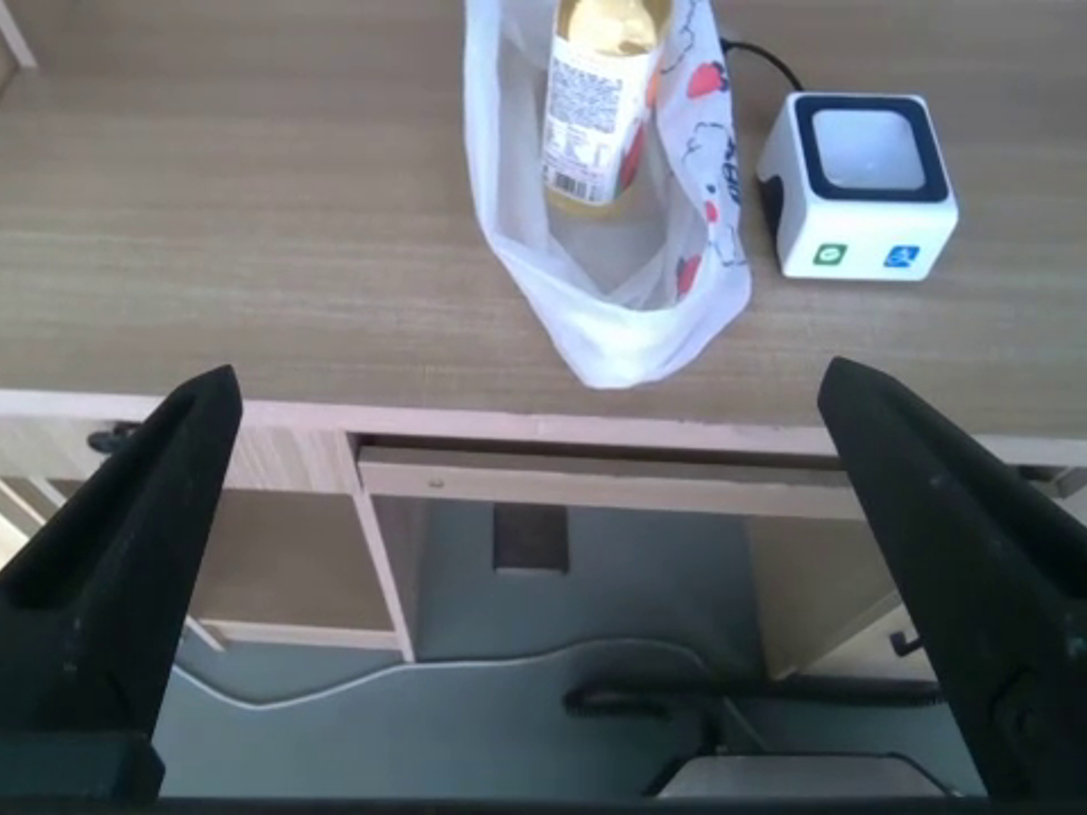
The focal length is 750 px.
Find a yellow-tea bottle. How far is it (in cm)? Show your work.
Location: (594, 91)
Edges: (548, 98), (651, 111)
Size in pixels = sqrt((651 - 548)**2 + (111 - 98)**2) = 104 px
Real size ~ 6.6 cm
Distance = focal length * real size / size in pixels = 750 * 6.6 / 104 = 47.6 cm
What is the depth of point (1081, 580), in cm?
8.3
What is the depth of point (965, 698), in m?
0.090
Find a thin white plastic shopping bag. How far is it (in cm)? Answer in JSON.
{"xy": [639, 318], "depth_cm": 37.9}
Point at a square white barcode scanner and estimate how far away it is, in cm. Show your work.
Location: (866, 182)
Edges: (858, 96), (858, 279)
Size in pixels = 279 - 96 = 183 px
Real size ~ 12.6 cm
Distance = focal length * real size / size in pixels = 750 * 12.6 / 183 = 51.6 cm
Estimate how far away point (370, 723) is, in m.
1.056
